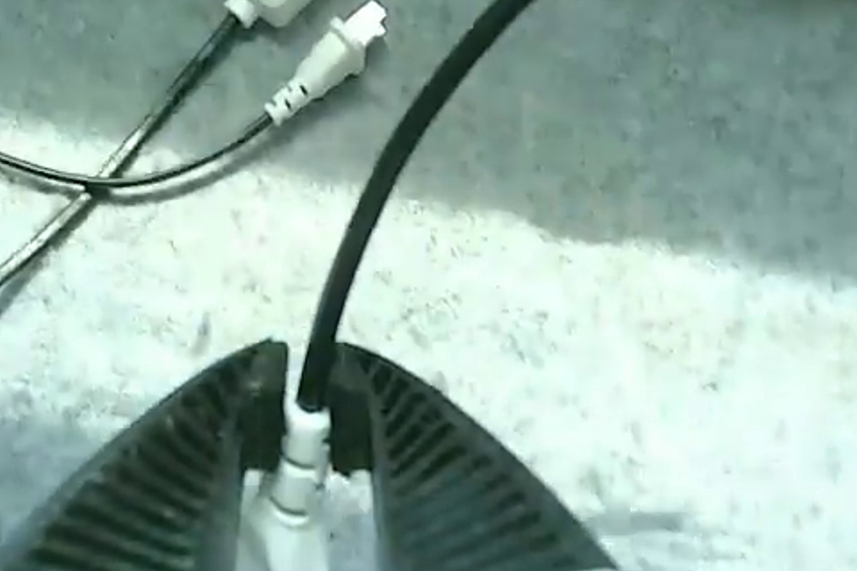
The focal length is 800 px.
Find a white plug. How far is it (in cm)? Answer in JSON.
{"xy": [338, 52], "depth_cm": 26.2}
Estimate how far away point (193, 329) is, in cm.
25.5
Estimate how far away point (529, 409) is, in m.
0.254
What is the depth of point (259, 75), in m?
0.282
